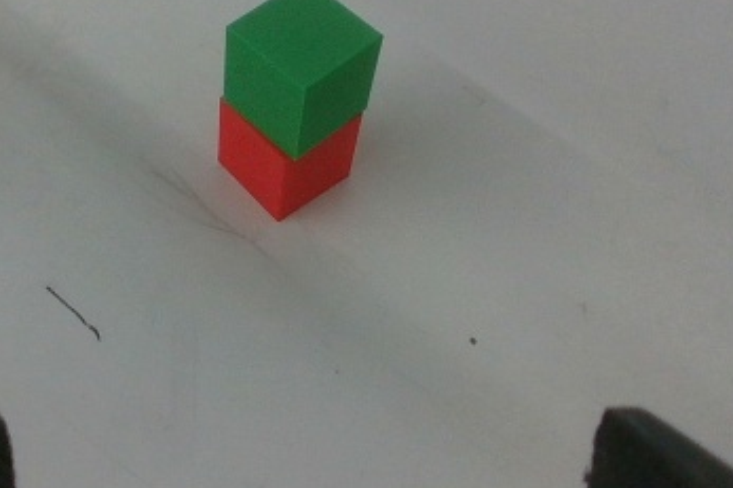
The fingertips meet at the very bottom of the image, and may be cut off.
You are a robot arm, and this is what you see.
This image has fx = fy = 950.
in-plane offset from the gripper's centerline to the green cube at [303, 47]: right: 15 millimeters, up: 0 millimeters
fingertip-to-red cube at [284, 182] distance: 344 millimeters
measured depth of the green cube at [303, 47]: 409 millimeters
